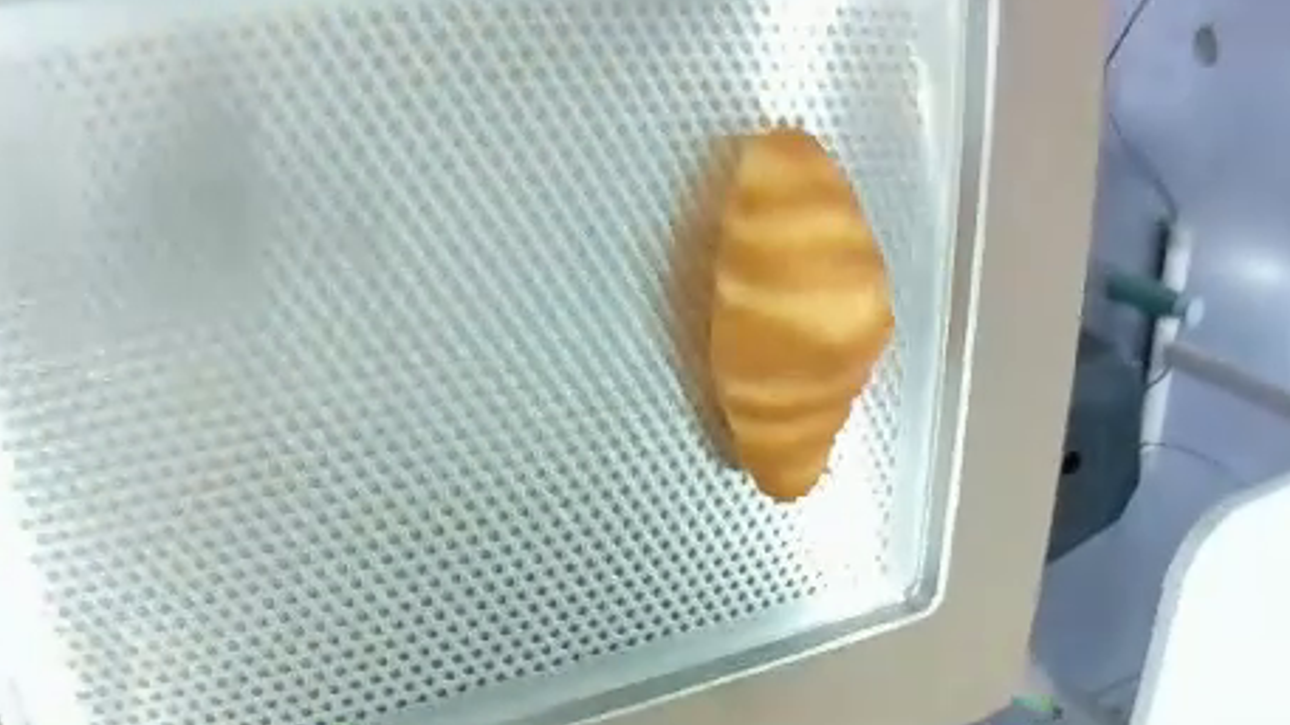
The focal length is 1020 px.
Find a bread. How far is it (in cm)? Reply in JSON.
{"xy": [786, 314], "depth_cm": 34.2}
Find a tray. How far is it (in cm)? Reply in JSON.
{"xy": [190, 337], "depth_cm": 29.9}
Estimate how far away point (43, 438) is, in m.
0.287
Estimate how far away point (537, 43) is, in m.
0.313
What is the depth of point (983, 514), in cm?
49.2
